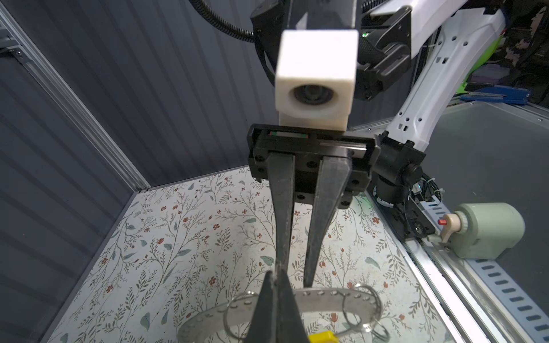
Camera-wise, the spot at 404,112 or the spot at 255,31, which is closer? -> The spot at 255,31
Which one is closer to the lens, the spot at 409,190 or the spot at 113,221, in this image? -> The spot at 409,190
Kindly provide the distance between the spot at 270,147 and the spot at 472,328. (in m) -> 0.382 m
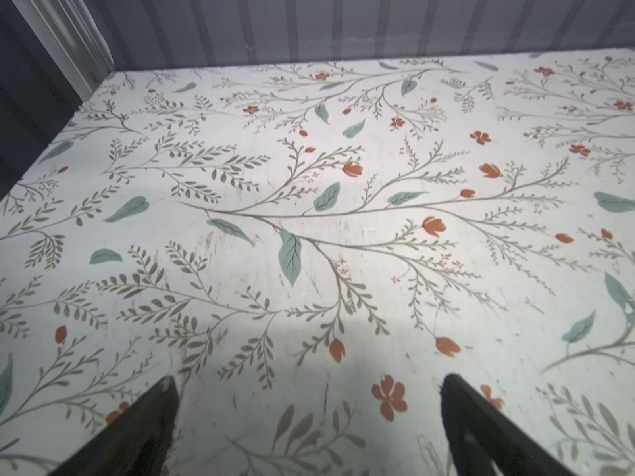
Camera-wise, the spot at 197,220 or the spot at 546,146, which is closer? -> The spot at 197,220
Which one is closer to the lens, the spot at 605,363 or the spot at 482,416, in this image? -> The spot at 482,416
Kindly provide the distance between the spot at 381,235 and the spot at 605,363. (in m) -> 0.124 m
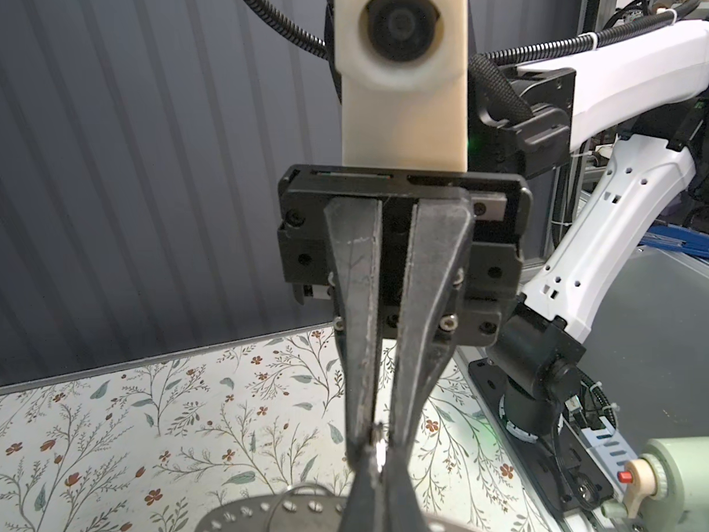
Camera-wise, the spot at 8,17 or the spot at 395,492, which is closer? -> The spot at 395,492
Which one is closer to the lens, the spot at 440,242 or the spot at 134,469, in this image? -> The spot at 440,242
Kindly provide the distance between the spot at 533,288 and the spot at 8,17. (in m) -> 0.642 m
